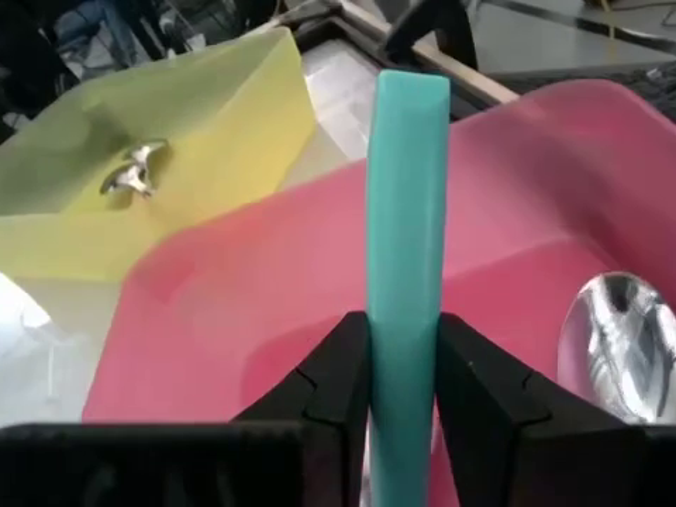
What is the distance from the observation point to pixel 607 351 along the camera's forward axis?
0.476 ft

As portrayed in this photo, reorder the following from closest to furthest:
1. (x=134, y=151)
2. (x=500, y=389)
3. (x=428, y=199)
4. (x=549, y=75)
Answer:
(x=500, y=389) < (x=428, y=199) < (x=134, y=151) < (x=549, y=75)

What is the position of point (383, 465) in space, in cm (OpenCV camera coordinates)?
(1.0, 4.6, 9.9)

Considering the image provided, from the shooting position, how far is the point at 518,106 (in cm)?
16.2

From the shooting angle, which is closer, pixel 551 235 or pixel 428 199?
pixel 428 199

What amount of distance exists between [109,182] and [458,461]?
367 millimetres

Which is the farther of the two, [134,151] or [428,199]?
[134,151]

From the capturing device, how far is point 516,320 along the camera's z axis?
0.18 meters

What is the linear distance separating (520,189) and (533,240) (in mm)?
27

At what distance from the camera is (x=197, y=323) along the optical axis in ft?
0.64

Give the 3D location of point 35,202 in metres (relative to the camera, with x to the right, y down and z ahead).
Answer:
(-0.255, -0.044, 0.395)

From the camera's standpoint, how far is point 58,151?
417 mm

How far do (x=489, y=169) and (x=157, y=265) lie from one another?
138 mm

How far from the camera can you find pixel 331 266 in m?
0.21

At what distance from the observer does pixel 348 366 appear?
0.08 meters

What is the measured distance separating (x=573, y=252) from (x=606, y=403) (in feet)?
0.23

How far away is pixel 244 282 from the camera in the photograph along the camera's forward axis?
20.5cm

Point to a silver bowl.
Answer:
(634, 345)

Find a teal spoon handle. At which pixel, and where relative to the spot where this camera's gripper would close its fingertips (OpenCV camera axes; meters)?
(407,183), offset (-0.001, -0.033, -0.016)
